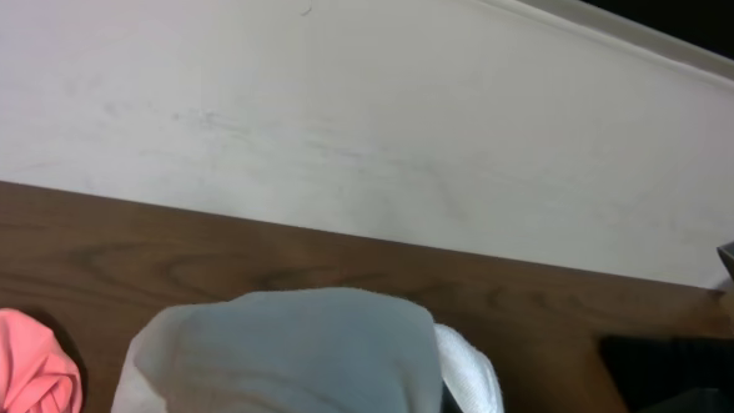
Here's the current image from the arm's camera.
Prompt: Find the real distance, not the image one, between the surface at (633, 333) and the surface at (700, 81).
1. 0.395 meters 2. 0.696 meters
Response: 1. 0.395 meters

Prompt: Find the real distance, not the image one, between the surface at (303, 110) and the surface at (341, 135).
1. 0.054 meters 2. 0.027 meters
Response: 1. 0.054 meters

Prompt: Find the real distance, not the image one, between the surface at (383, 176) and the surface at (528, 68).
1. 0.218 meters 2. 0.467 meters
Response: 1. 0.218 meters

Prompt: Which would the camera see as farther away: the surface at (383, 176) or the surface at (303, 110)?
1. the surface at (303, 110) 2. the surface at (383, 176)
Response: 2. the surface at (383, 176)

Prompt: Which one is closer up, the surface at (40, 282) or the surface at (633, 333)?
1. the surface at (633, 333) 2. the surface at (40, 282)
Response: 2. the surface at (40, 282)

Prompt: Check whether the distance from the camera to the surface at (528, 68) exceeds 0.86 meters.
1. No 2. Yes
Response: 1. No

